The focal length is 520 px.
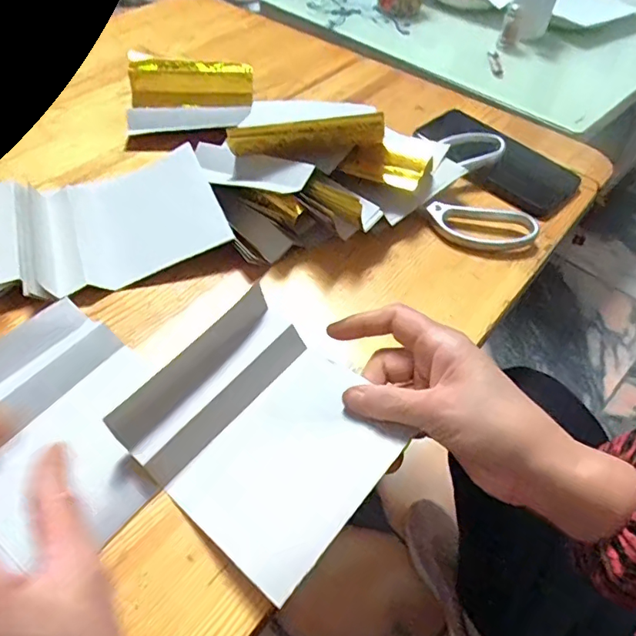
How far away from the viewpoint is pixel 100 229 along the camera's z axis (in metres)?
0.441

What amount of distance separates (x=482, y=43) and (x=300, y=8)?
40.0 centimetres

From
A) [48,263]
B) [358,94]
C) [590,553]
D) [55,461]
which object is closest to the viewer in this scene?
[55,461]

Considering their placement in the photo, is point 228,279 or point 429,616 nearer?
point 228,279

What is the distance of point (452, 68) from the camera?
3.572 ft

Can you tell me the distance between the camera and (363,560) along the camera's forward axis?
0.805 m

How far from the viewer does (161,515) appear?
0.303 metres

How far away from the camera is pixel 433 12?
1108 mm

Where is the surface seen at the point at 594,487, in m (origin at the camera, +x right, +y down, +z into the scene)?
(0.143, 0.088, 0.268)

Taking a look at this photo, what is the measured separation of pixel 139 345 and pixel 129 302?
4.4cm

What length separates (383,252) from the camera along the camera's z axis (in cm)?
44.6

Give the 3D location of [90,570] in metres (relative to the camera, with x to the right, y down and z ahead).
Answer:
(-0.090, 0.100, 0.204)

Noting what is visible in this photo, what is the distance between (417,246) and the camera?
1.507ft

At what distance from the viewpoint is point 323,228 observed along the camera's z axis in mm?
429

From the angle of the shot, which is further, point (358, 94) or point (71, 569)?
point (358, 94)

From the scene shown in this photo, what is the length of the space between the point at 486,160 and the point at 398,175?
10.5 centimetres

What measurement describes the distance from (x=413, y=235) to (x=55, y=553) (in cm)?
36.1

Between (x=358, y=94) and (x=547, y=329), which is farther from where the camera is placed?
(x=547, y=329)

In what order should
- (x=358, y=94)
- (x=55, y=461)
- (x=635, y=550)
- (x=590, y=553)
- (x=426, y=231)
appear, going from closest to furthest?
(x=55, y=461) → (x=635, y=550) → (x=590, y=553) → (x=426, y=231) → (x=358, y=94)

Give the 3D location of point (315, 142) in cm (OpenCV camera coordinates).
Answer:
(-0.2, -15.0, 44.2)

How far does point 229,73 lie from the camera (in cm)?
56.2

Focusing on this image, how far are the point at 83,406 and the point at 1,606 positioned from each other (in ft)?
0.573

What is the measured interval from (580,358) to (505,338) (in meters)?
0.164
